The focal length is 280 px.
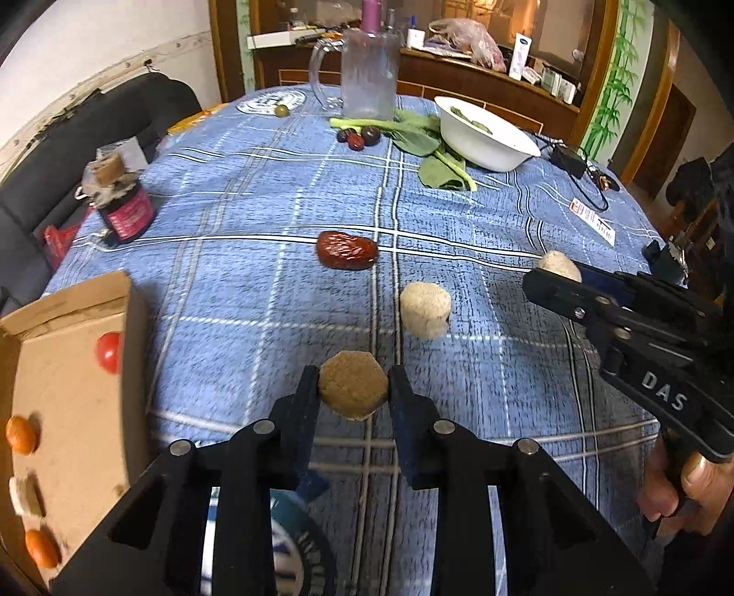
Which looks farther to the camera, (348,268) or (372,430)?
(348,268)

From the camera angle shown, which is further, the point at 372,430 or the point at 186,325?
the point at 186,325

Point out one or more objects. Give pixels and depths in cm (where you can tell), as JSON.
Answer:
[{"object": "red tomato", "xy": [109, 352]}, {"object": "white bowl", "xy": [486, 137], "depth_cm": 24.5}, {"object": "jar", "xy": [121, 201], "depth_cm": 18.5}, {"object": "red date", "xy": [346, 250], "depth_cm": 18.8}, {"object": "green olive", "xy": [281, 110], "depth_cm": 36.7}, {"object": "brown hexagonal cake", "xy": [352, 390], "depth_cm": 10.6}]

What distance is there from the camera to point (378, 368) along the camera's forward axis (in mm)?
114

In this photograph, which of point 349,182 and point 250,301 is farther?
point 349,182

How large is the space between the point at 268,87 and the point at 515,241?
3.921 ft

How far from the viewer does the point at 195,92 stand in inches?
36.75

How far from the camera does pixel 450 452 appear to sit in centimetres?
6.6

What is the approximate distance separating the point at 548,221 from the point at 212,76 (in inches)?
62.66

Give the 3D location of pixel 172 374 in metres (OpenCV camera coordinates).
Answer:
(-0.116, 0.048, 0.150)

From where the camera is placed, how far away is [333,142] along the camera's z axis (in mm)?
318

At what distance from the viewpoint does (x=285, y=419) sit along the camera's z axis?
84 mm

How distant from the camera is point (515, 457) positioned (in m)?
0.061

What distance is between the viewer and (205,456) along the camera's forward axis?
6.6cm

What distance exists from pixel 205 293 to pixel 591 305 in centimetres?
23.2

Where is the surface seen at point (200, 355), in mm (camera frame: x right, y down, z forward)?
(-98, 35, 160)

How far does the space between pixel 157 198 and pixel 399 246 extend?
0.889 feet

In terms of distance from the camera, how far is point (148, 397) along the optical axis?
0.139 m
